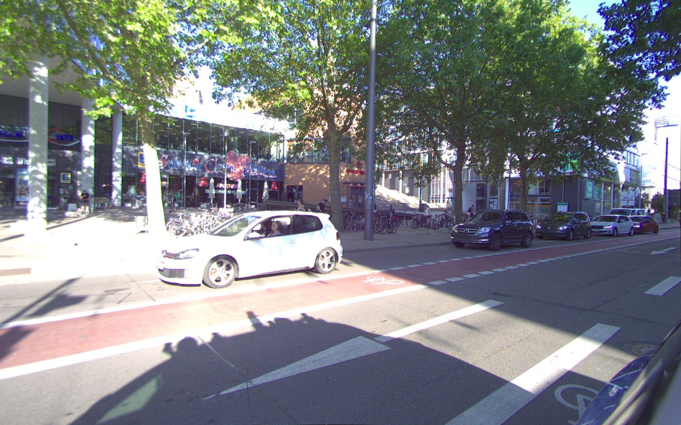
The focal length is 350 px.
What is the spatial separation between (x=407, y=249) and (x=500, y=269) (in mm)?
4400

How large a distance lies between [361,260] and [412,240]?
5920mm

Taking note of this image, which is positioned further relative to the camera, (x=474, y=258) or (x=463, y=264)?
(x=474, y=258)

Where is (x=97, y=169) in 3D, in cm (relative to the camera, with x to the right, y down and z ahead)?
(-2274, -355, 3350)

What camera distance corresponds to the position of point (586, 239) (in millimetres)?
18912

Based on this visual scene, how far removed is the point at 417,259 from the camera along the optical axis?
10.6 metres

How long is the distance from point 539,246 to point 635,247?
4060 millimetres

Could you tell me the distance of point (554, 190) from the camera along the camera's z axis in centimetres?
5452

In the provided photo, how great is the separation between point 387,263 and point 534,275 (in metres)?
3.57

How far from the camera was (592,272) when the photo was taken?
28.4ft

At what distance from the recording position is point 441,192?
2773 inches

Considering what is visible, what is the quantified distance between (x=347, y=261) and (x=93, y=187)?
3279 cm

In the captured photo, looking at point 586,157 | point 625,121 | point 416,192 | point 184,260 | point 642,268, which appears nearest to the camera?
point 184,260

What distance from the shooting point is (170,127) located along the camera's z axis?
4431 centimetres

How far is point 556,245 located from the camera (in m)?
15.6

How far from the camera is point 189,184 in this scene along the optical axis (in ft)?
129

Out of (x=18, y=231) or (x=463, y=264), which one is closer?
(x=463, y=264)

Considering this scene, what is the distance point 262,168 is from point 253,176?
5.13ft

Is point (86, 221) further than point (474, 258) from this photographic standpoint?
Yes

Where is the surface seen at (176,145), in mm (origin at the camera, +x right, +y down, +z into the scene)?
(-18051, -6936, 39873)

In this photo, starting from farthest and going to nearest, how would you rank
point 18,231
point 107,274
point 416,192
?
point 416,192 → point 18,231 → point 107,274

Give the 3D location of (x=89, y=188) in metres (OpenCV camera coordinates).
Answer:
(-18.94, -1.44, 27.06)

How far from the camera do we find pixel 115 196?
34075mm
